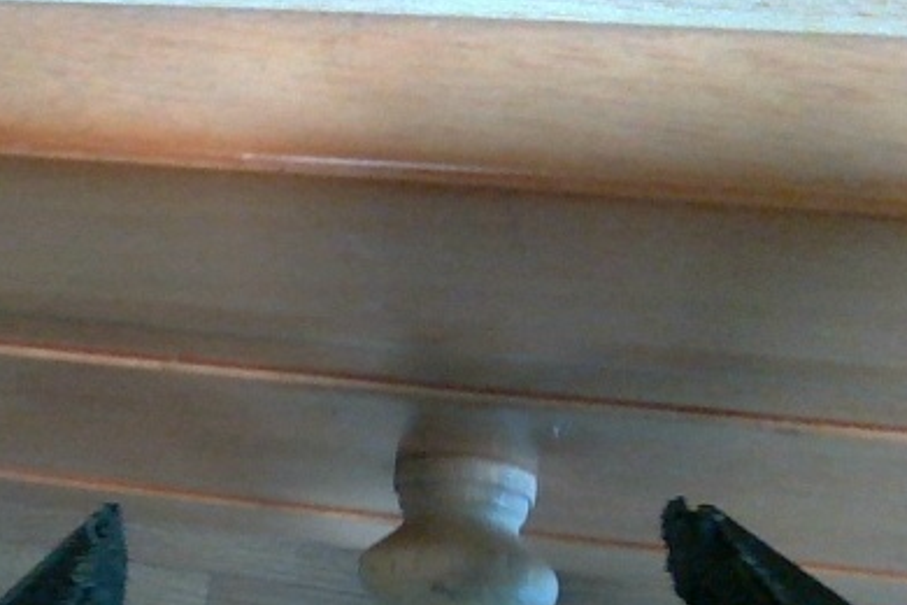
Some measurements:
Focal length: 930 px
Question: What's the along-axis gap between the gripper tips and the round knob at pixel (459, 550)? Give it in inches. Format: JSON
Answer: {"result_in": 0.2}

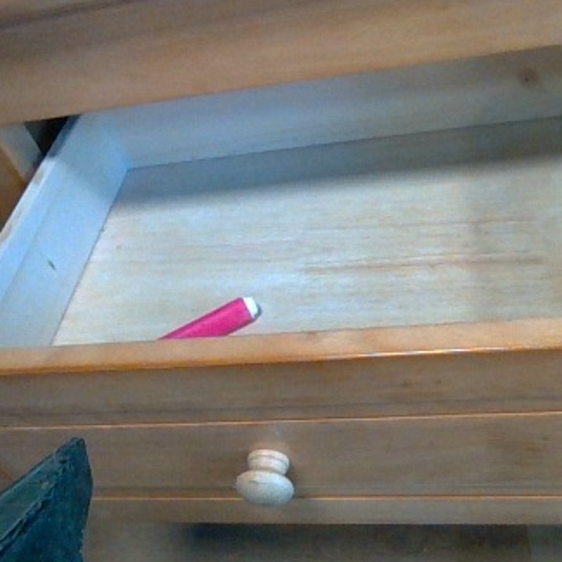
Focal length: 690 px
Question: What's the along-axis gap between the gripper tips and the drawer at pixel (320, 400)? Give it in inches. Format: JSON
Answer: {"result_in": 5.4}

